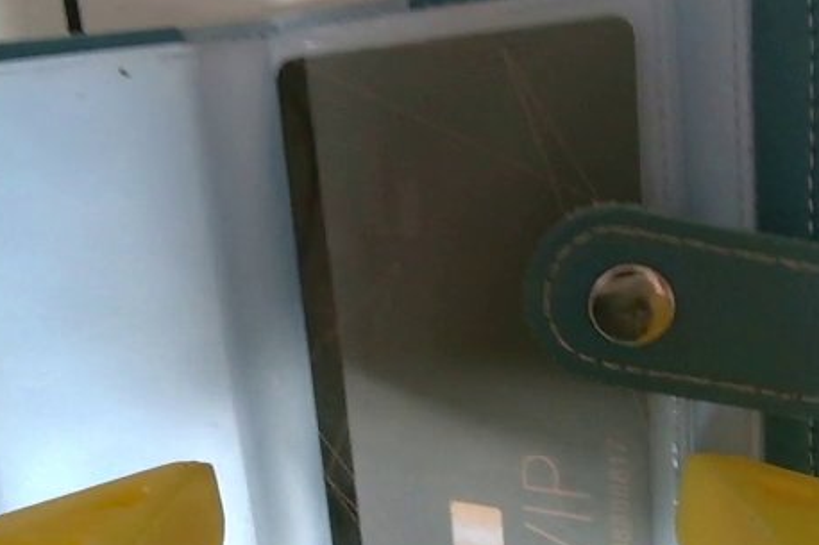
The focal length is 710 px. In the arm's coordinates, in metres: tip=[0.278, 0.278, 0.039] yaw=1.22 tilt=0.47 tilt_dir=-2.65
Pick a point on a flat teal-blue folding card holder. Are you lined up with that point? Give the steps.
Flat teal-blue folding card holder: pixel (791, 100)
Where the gripper would land: (483, 443)
Gap right in the image ≈ 0.040 m
Gap up in the image ≈ 0.050 m
Image right, in the arm's axes = (cos(yaw), sin(yaw)) = (cos(1.22), sin(1.22)) = (0.344, 0.939)
Image up, in the arm's axes = (-sin(yaw), cos(yaw)) = (-0.939, 0.344)
Move = gap right · image right + gap up · image up = 0.040 · (0.344, 0.939) + 0.050 · (-0.939, 0.344) = (-0.033, 0.055) m
Goal = tip + move = (0.278, 0.278) + (-0.033, 0.055) = (0.245, 0.333) m
Distance to move = √((-0.033)² + 0.055²) = 0.064 m
Lined up (within 0.02 m)? 0.064 ≥ 0.02, so no
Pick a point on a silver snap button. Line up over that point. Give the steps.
Silver snap button: pixel (630, 304)
Where the gripper would land: (483, 443)
Gap right in the image ≈ 0.022 m
Gap up in the image ≈ 0.026 m
Image right, in the arm's axes = (cos(yaw), sin(yaw)) = (cos(1.22), sin(1.22)) = (0.344, 0.939)
Image up, in the arm's axes = (-sin(yaw), cos(yaw)) = (-0.939, 0.344)
Move = gap right · image right + gap up · image up = 0.022 · (0.344, 0.939) + 0.026 · (-0.939, 0.344) = (-0.017, 0.030) m
Goal = tip + move = (0.278, 0.278) + (-0.017, 0.030) = (0.261, 0.308) m
Distance to move = √((-0.017)² + 0.030²) = 0.034 m
Lined up already (within 0.02 m)? 0.034 ≥ 0.02, so no
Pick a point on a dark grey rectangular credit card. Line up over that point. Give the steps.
Dark grey rectangular credit card: pixel (449, 263)
Where the gripper would land: (483, 443)
Gap right in the image ≈ -0.005 m
Gap up in the image ≈ 0.028 m
Image right, in the arm's axes = (cos(yaw), sin(yaw)) = (cos(1.22), sin(1.22)) = (0.344, 0.939)
Image up, in the arm's axes = (-sin(yaw), cos(yaw)) = (-0.939, 0.344)
Move = gap right · image right + gap up · image up = -0.005 · (0.344, 0.939) + 0.028 · (-0.939, 0.344) = (-0.028, 0.005) m
Goal = tip + move = (0.278, 0.278) + (-0.028, 0.005) = (0.250, 0.283) m
Distance to move = √((-0.028)² + 0.005²) = 0.028 m
Lined up already (within 0.02 m)? 0.028 ≥ 0.02, so no
